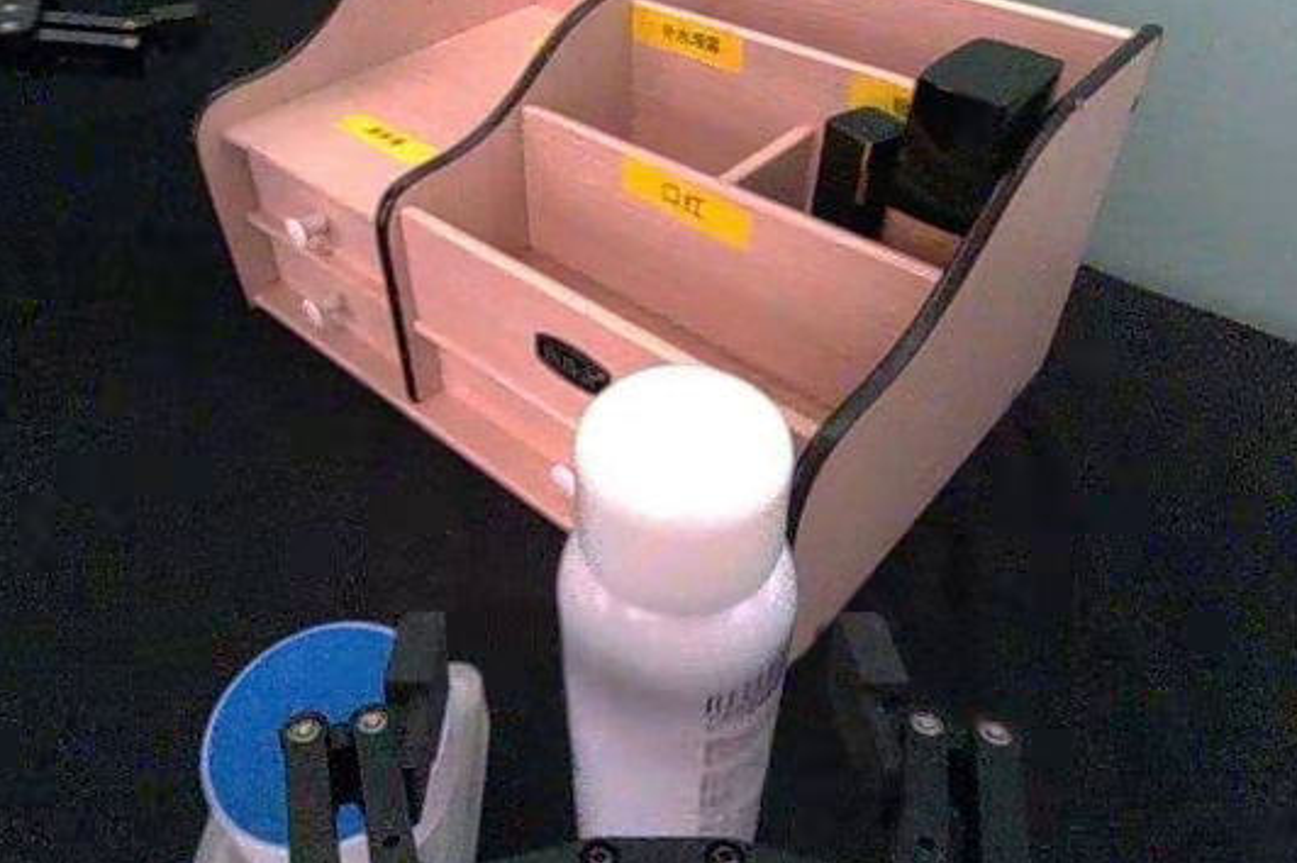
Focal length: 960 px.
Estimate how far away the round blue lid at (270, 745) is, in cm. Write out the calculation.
Physical span: about 4.9 cm
Edge pixels: (224, 815), (351, 622)
Apparent span = sqrt((351 - 224)^2 + (815 - 622)^2) = 231 px
Depth = focal length * physical span / apparent span = 960 * 4.9 / 231 = 20.4 cm
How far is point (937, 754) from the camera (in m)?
0.13
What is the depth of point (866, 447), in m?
0.24
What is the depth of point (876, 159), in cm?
27.5
